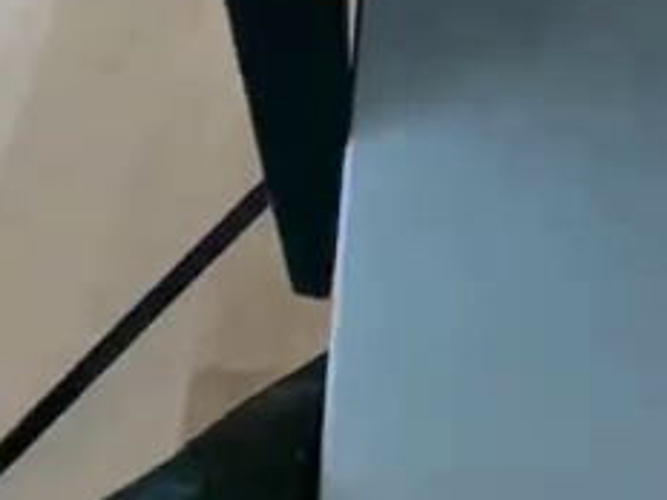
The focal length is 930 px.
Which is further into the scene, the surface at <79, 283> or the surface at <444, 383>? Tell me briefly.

The surface at <79, 283>, I'd say.

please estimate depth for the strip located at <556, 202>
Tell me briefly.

3.6 inches.

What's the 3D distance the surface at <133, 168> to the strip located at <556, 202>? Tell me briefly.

Looks like 5.9 inches.

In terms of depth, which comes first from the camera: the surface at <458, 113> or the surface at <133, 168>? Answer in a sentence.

That's the surface at <458, 113>.

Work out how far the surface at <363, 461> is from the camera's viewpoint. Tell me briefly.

Somewhere near 3.1 inches.

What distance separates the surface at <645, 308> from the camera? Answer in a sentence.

It's roughly 3.3 inches from the lens.

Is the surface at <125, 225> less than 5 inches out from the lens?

nope

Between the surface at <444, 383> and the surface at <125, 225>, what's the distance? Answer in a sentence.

They're about 5.8 inches apart.

